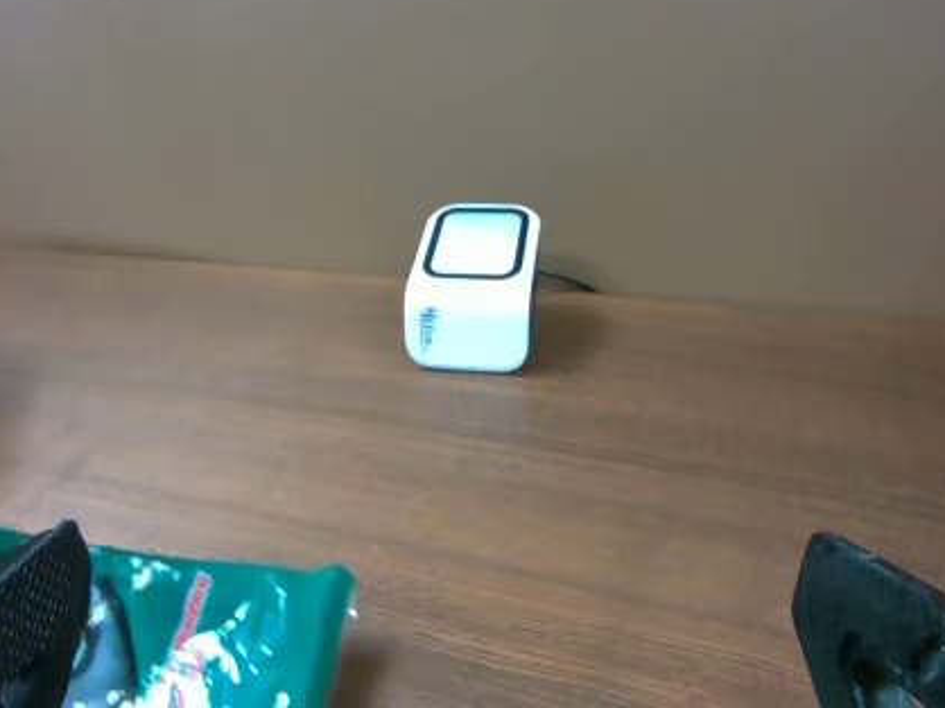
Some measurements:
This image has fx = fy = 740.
how much left or right till im lined up with the white scanner located at (473, 270)
In cm, please. Use signs: + is right.
1.9
Distance from the end of the fingers to the green pouch located at (211, 632), please. In cm, please.
23.4
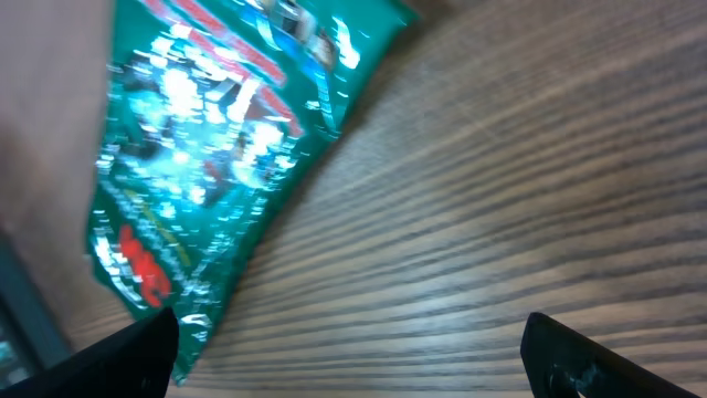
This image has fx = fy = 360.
how much left or right till im lined up with the green pouch located at (241, 72)
In cm, please. Positive means right.
-4.5
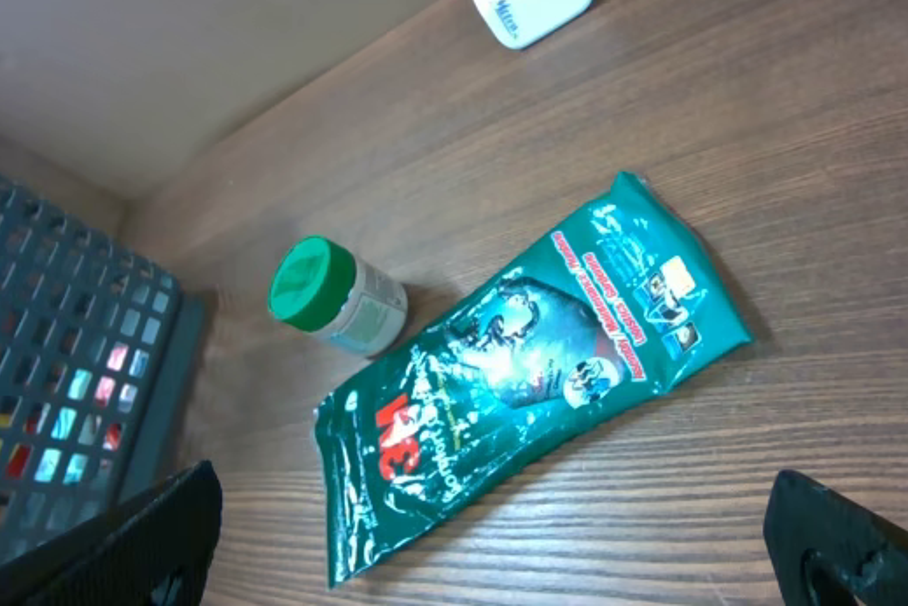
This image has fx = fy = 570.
how much left or right till im lined up with the green pouch located at (600, 319)
In cm, please. Positive means right.
6.0
